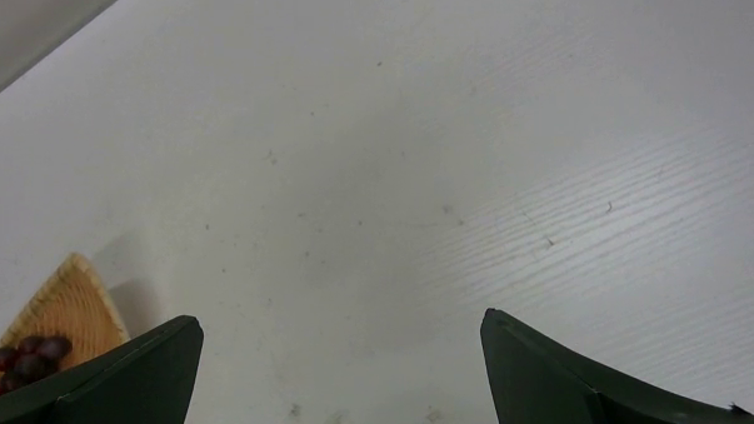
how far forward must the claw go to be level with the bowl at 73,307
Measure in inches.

~6 inches.

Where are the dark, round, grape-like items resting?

They are in the light brown woven container at the lower left.

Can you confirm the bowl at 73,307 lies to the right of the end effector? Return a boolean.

False

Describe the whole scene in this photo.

A mostly bare, pale surface with small dark specks and marks fills the view, with faint ridges of light on the right. At the lower left, part of a light brown woven basket holding dark, round, grape-like fruit is visible. Two black gripper fingers reach in from the bottom edge.

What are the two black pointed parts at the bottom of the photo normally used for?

They are gripper fingers, used for grasping and holding objects.

